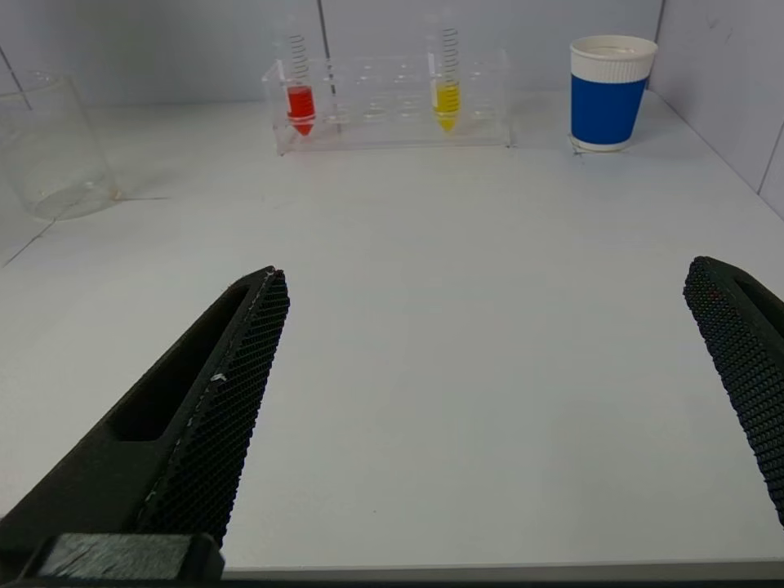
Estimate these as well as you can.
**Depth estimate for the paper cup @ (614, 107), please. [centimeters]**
About 48.3 centimeters.

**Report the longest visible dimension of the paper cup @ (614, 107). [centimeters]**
11.0 centimeters or so.

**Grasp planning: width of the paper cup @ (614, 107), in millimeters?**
About 63 millimeters, judging by the image.

